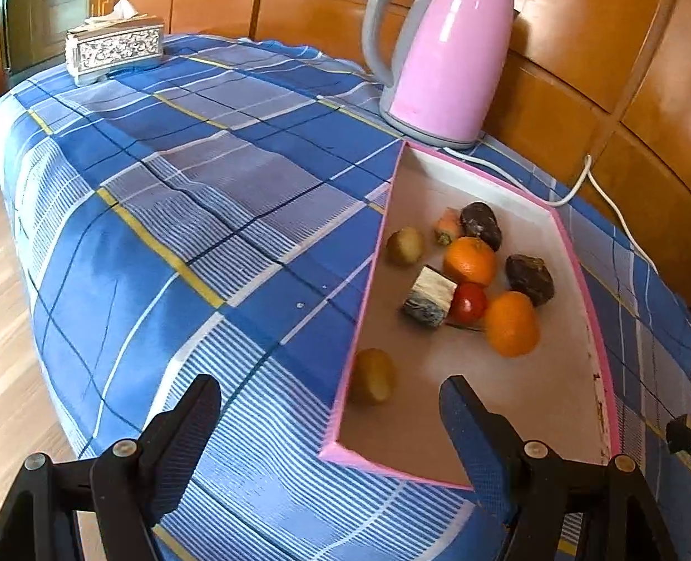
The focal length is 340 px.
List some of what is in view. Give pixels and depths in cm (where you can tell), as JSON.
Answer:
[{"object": "pink kettle", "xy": [449, 54], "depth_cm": 31.4}, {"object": "silver tissue box", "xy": [115, 48], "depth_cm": 35.1}, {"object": "red tomato", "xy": [468, 303], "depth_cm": 20.1}, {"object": "pink-rimmed tray", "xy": [449, 482]}, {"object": "cut wedge", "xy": [429, 297], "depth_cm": 18.4}]

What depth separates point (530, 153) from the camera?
1.600ft

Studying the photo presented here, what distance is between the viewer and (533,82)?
0.418 m

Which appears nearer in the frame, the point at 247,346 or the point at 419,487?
the point at 419,487

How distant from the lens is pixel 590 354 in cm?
20.5

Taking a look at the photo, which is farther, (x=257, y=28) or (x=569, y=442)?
(x=257, y=28)

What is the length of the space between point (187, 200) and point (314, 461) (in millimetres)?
193

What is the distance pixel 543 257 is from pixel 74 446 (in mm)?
441

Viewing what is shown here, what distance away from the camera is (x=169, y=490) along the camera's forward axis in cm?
6.3

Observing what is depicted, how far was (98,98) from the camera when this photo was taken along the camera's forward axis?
1.069ft

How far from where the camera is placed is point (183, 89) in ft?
1.228

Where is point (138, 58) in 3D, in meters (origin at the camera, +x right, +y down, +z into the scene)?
(-0.333, -0.370, 0.396)

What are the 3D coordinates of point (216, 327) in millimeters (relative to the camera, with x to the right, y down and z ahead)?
(-68, 25, 171)

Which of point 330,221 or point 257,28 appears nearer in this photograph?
point 330,221

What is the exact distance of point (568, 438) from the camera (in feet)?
0.566

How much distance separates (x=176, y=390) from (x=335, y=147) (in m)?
0.273

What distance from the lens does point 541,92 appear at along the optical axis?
1.381 ft

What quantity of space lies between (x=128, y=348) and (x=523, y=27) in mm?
632
